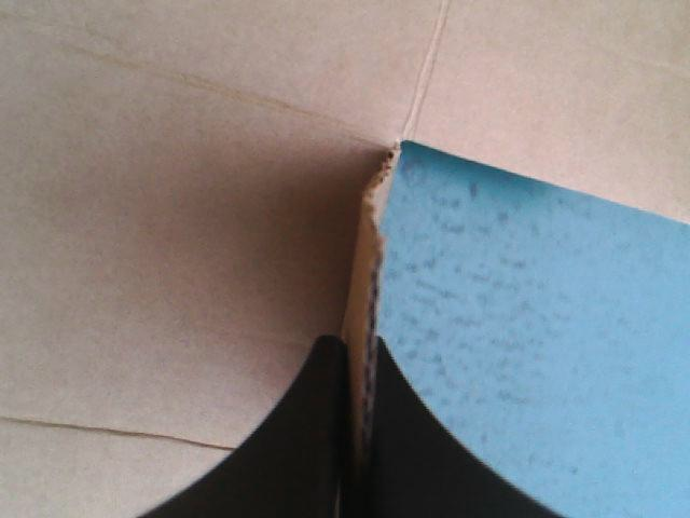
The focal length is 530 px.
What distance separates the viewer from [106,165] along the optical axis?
0.477 ft

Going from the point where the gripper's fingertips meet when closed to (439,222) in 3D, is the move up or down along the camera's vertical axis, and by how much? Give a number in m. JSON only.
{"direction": "up", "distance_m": 0.036}

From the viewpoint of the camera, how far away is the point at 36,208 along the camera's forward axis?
141 mm

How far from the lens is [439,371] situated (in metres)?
0.19

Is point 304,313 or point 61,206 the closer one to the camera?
point 61,206

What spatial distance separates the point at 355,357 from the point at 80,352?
0.09 m

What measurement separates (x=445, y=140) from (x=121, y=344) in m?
0.12

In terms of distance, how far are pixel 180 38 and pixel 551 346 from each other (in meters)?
0.17

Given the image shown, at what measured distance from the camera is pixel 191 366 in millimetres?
161

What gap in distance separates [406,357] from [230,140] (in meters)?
0.10

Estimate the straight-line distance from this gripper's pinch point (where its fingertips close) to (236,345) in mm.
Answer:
55

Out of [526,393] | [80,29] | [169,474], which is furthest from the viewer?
[526,393]

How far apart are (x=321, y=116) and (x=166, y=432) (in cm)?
10.6

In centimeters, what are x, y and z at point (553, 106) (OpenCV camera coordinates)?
(7.3, -4.5, 18.7)

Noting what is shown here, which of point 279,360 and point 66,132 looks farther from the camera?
point 279,360

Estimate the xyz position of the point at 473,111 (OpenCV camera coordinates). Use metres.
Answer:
(0.044, -0.041, 0.178)

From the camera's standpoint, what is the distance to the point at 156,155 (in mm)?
150

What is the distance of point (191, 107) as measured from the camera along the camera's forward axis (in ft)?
0.49

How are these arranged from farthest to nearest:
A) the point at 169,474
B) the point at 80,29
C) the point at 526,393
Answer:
the point at 526,393 > the point at 169,474 > the point at 80,29

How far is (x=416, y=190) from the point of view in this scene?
7.02 inches

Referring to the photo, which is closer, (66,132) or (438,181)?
(66,132)

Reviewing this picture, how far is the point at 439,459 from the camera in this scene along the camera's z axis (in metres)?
0.07

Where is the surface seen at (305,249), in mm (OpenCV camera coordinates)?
(-12, 5, 168)

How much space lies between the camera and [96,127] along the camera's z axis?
143mm

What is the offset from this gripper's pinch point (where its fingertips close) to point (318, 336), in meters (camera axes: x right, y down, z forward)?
(-0.009, 0.001, 0.051)

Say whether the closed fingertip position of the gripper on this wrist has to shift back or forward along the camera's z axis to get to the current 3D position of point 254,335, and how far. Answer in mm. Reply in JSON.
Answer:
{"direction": "forward", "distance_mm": 44}

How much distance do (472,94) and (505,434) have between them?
128 mm
